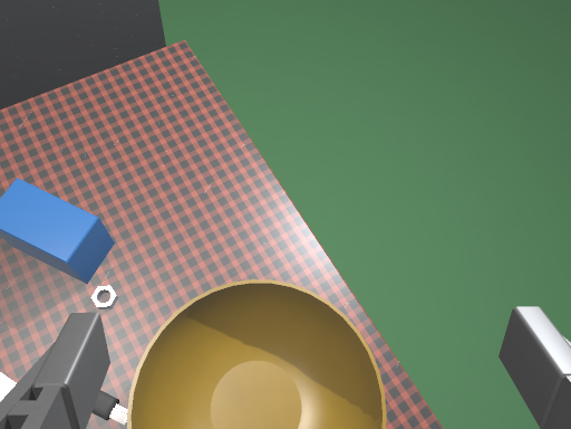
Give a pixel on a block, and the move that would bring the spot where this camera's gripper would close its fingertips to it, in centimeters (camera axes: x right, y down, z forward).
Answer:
[54,230], offset (-19.9, -1.5, 29.1)

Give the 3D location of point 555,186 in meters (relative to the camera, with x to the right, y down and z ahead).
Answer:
(0.798, -0.084, 1.440)

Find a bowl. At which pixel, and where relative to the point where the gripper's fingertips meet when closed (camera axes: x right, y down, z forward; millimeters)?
(258,364), offset (-30, 106, 322)

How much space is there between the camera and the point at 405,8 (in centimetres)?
167.1

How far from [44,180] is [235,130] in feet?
0.67

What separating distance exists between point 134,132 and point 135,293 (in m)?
0.18

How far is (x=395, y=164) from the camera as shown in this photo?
1414 millimetres

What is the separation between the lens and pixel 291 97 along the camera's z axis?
4.831 ft

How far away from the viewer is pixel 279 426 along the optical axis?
0.42 m

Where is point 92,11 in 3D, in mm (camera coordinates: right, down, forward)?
(-240, -251, 606)

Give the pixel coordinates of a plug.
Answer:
[109,408]

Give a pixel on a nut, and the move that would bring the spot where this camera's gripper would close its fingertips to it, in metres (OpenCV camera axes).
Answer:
(99, 293), offset (-0.176, 0.043, 0.332)

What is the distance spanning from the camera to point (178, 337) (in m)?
0.41

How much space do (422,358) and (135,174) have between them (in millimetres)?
934

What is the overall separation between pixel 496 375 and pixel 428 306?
226 millimetres

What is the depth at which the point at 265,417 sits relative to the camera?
0.42 meters

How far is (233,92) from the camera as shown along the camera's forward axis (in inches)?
57.46

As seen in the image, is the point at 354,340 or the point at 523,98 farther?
the point at 523,98

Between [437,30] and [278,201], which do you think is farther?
[437,30]

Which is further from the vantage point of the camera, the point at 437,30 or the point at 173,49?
the point at 437,30

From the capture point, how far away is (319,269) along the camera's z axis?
48.6 cm
